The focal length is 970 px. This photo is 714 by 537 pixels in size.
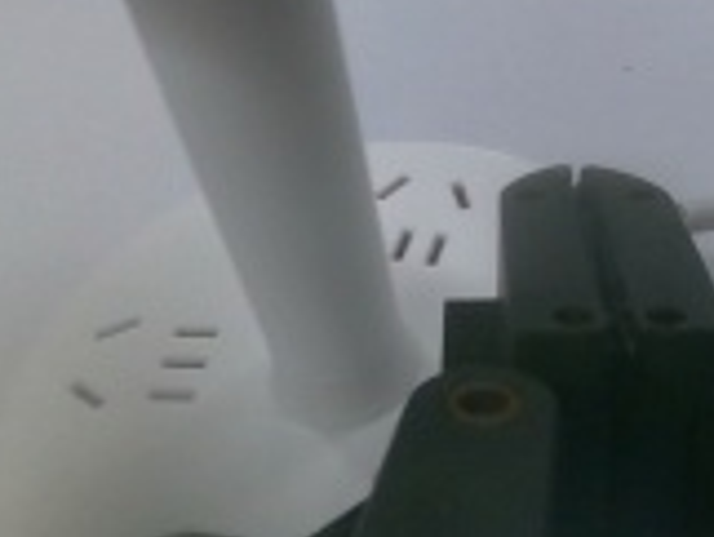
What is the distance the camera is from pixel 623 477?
0.076 m

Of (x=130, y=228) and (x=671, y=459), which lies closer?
(x=671, y=459)

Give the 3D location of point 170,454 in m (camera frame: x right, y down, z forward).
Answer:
(-0.027, 0.027, 0.152)

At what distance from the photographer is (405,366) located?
14.9cm

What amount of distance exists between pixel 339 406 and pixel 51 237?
118mm

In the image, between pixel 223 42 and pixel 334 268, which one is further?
pixel 334 268

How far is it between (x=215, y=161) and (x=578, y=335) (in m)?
0.056

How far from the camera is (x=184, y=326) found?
0.169 meters

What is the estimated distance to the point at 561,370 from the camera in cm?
7.7

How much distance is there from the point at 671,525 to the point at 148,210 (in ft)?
0.600

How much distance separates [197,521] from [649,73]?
0.546 ft

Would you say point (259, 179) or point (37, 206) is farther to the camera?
point (37, 206)

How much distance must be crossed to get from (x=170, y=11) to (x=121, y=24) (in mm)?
217

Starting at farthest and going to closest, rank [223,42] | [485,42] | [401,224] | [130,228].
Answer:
[485,42], [130,228], [401,224], [223,42]

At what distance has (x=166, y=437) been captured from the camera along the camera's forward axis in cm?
15.4

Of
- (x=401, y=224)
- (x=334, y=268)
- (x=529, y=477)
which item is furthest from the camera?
(x=401, y=224)

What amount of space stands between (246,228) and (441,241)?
55mm

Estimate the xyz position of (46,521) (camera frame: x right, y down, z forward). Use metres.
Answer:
(-0.044, 0.036, 0.149)

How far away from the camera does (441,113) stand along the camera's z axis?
9.73 inches

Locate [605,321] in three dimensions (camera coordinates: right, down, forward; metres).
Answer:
(0.020, 0.004, 0.077)

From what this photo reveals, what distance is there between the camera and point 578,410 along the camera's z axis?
0.077 meters

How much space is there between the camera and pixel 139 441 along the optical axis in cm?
15.5

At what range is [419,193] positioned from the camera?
0.181 meters
